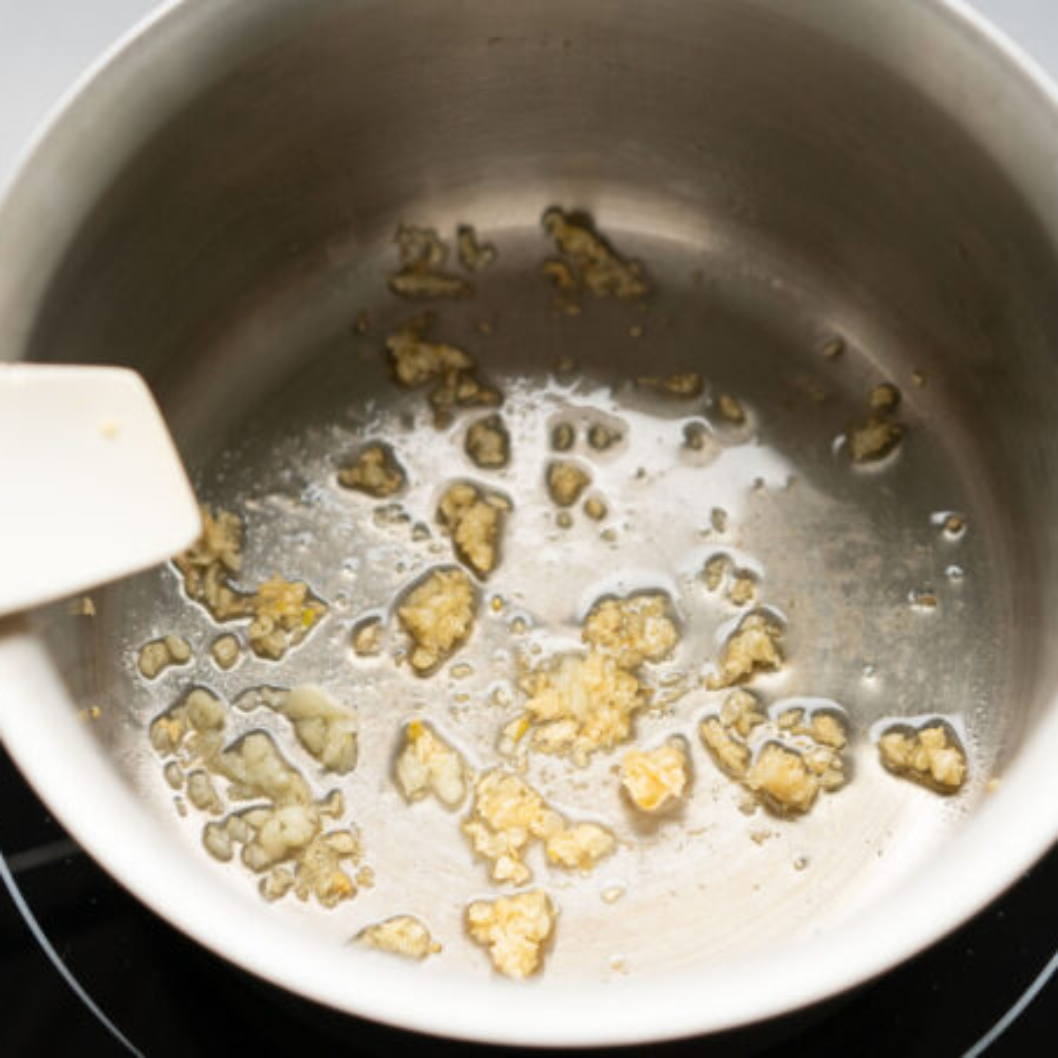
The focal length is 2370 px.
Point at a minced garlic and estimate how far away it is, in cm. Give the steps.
Location: (524, 827)
Edges: (470, 809), (606, 855)
Size in pixels = √((606 - 470)² + (855 - 809)²) = 144 px
True size ≈ 2.3 cm
Distance = focal length × true size / size in pixels = 2370 × 2.3 / 144 = 37.9 cm
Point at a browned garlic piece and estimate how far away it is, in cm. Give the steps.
Location: (437, 617)
Edges: (419, 673), (456, 571)
Size in pixels = √((456 - 419)² + (673 - 571)²) = 109 px
True size ≈ 1.8 cm
Distance = focal length × true size / size in pixels = 2370 × 1.8 / 109 = 39.1 cm
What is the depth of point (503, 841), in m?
0.375
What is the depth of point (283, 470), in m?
0.410
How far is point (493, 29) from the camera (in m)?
0.392
